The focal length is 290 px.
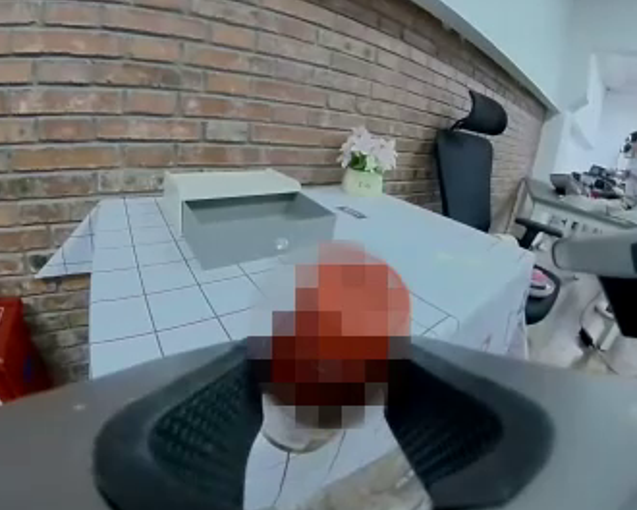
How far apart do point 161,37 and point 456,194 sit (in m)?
1.19

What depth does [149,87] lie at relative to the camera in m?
0.51

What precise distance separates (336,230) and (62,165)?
0.60 metres

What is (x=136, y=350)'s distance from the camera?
25.3 cm

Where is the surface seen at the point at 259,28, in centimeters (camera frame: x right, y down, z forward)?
(-14.6, -55.3, 57.4)

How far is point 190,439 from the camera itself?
75 mm

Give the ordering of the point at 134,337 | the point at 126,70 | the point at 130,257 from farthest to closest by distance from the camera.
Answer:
1. the point at 126,70
2. the point at 130,257
3. the point at 134,337

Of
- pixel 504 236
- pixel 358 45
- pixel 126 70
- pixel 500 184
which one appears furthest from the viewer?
pixel 500 184

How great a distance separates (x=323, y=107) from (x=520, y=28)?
133.7 cm

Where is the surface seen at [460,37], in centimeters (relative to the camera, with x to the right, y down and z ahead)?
(66.3, -95.6, 101.8)

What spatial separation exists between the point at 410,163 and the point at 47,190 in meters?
1.21

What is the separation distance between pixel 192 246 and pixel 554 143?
3.10 meters

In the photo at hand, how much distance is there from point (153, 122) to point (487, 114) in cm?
124.4

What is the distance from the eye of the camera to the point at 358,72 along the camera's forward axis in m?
0.80

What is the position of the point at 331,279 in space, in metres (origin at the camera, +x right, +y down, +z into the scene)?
(0.004, 0.008, 0.095)

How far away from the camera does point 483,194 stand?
51.63 inches

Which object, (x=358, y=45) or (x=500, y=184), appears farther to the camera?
(x=500, y=184)

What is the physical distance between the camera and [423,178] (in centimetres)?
125.1

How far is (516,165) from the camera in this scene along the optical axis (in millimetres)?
2010

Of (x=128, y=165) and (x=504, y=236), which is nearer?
(x=128, y=165)

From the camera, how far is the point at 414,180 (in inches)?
47.62

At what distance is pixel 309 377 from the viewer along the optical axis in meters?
0.09

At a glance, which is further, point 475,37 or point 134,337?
point 475,37
